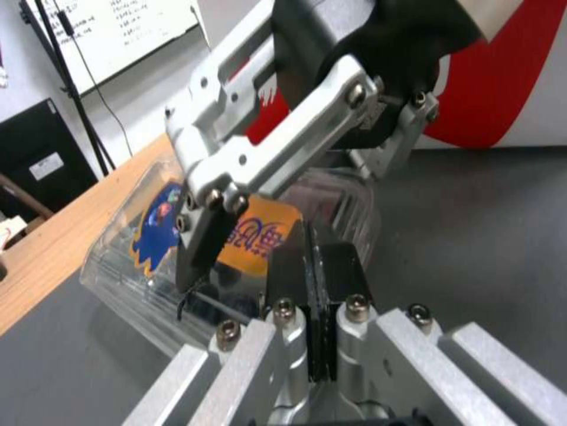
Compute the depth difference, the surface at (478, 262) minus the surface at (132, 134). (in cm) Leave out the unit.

-217

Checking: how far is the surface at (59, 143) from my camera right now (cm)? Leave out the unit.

196

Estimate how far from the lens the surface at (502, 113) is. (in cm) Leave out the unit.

18

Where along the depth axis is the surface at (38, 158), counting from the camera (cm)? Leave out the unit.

190

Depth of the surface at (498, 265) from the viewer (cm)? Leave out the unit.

13

